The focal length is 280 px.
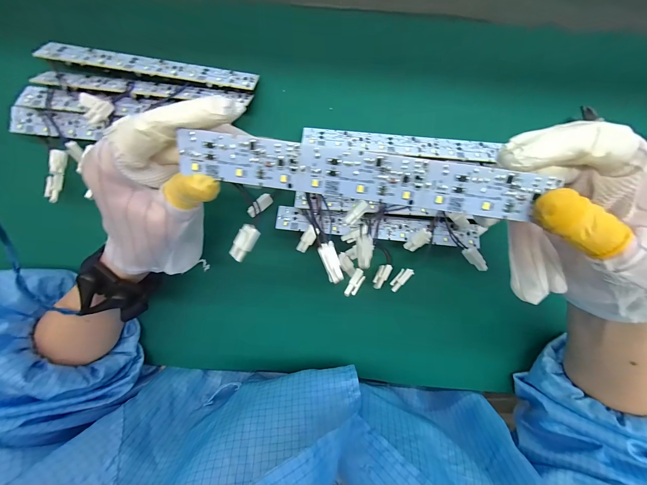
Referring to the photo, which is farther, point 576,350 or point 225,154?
point 576,350

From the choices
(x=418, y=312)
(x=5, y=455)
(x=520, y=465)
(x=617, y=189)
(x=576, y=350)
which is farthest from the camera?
(x=418, y=312)

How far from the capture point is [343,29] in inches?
12.41

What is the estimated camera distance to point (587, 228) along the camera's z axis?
126 millimetres

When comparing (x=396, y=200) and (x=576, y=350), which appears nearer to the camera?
(x=396, y=200)

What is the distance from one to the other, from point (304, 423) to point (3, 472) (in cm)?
19.0

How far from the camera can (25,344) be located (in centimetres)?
22.8

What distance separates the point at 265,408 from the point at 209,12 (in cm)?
47.7

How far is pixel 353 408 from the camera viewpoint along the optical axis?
22.7cm

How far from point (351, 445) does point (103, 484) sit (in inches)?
6.70

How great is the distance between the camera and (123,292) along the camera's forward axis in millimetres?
204

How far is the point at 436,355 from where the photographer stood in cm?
32.8

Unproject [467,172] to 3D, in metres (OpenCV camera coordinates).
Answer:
(0.071, -0.034, 0.136)

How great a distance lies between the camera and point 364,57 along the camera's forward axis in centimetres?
32.8

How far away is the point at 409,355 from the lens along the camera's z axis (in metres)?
0.34

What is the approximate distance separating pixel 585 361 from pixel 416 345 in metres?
0.15

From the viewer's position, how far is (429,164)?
136 mm

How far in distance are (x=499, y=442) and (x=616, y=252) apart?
0.21 m

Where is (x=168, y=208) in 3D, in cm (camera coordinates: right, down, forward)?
(-8.9, -1.9, 15.8)

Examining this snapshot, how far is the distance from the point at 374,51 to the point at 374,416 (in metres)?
0.38

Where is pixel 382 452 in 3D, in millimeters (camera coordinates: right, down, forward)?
(42, 150, 197)

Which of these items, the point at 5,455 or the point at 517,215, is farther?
the point at 5,455

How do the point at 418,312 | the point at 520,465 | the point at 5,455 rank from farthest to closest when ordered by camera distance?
the point at 418,312 > the point at 520,465 > the point at 5,455
